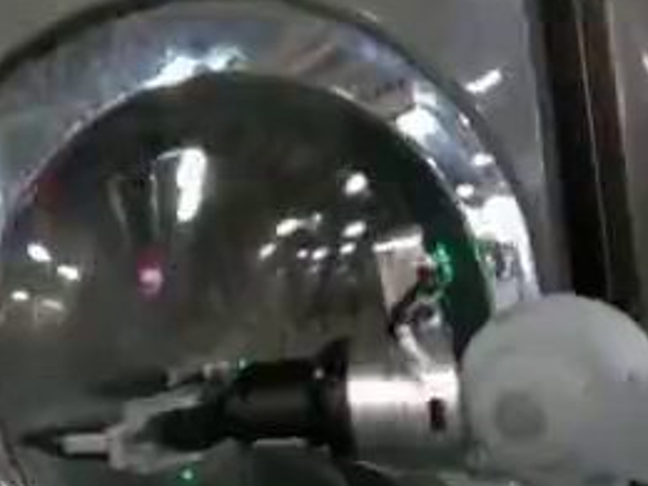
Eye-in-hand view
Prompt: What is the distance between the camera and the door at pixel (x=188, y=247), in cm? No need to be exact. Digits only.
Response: 67

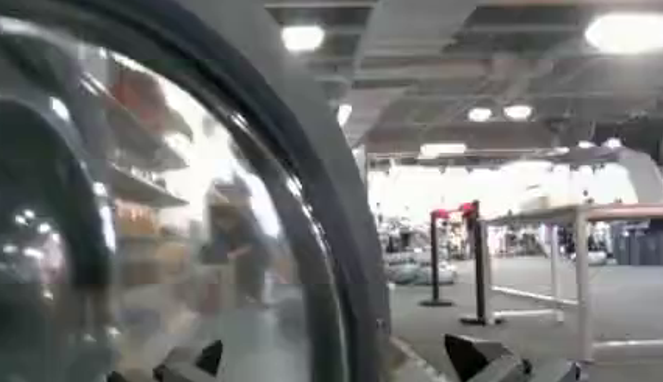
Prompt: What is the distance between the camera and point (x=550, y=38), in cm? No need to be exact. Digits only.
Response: 773

